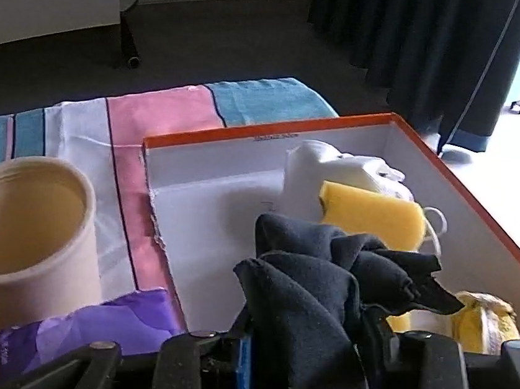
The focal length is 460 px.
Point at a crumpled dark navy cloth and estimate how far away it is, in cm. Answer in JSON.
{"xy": [325, 287], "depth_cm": 12.8}
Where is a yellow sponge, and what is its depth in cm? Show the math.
Pixel: (375, 213)
Edge pixels: (321, 204), (428, 232)
Apparent size = √((428 − 321)² + (232 − 204)²) = 111 px
Physical size ≈ 7.0 cm
Distance = focal length × physical size / apparent size = 460 × 7.0 / 111 = 29.0 cm
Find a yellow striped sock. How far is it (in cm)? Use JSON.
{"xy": [486, 315], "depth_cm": 25.9}
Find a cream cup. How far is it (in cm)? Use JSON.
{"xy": [18, 231], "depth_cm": 22.0}
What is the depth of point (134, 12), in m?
1.496
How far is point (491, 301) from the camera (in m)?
0.267
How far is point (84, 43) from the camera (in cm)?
130.9
